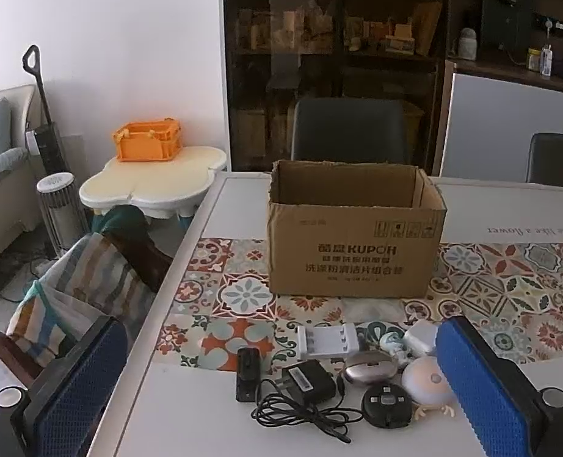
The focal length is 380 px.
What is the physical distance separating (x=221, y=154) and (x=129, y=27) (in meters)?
0.81

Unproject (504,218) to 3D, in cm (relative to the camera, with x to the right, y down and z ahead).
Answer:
(49.4, -1.8, 73.0)

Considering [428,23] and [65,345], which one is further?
[428,23]

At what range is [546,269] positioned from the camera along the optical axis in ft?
1.87

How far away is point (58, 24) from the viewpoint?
1534 mm

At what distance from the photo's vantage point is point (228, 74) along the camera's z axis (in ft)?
4.36

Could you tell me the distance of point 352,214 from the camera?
462 millimetres

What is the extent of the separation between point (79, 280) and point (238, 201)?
39.5 centimetres

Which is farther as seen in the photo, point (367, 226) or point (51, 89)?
point (51, 89)

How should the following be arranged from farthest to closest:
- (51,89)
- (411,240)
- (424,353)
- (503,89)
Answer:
(51,89) → (503,89) → (411,240) → (424,353)

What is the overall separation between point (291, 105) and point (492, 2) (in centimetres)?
106.8

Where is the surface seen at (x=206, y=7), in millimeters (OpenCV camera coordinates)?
(-350, -1023, 1502)

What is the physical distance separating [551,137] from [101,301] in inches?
46.66

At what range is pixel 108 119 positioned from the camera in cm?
180.8

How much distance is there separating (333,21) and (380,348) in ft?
4.06

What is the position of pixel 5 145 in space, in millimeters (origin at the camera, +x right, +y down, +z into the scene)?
(-1560, -449, 1658)

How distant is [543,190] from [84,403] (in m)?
1.10

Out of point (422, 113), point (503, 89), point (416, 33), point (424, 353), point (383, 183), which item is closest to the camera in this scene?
point (424, 353)

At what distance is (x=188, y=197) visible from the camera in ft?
4.52

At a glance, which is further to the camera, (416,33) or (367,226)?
(416,33)

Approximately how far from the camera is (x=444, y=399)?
359 millimetres

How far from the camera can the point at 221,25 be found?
122.5cm

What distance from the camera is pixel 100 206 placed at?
54.05 inches
